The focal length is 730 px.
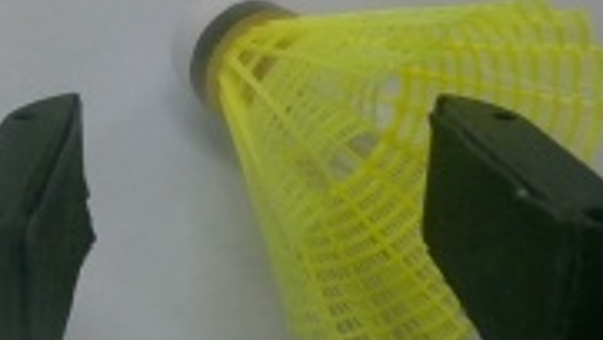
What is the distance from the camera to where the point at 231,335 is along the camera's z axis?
13.8cm

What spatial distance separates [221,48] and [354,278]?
0.05m

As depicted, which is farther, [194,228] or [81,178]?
[194,228]

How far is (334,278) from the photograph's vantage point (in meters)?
0.14

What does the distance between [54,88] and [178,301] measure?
0.07m

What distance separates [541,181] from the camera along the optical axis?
0.264ft

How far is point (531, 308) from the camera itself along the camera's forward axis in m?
0.08

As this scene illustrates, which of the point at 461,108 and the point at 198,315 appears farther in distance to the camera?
the point at 198,315

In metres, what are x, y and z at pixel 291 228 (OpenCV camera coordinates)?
(-0.003, 0.011, 0.144)

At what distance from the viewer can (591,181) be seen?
81 millimetres

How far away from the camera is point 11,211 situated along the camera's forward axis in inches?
2.72

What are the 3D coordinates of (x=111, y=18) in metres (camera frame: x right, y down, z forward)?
(-0.050, -0.039, 0.182)

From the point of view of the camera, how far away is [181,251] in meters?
0.15

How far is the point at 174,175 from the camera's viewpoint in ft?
0.51

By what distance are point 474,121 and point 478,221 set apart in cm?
1.3

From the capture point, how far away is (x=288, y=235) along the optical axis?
144mm

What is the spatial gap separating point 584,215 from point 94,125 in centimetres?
11.8

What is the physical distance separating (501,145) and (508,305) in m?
0.02

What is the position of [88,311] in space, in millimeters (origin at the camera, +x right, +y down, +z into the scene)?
(-43, 28, 143)

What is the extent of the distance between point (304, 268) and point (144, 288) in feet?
0.10

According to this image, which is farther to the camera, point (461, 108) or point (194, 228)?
point (194, 228)
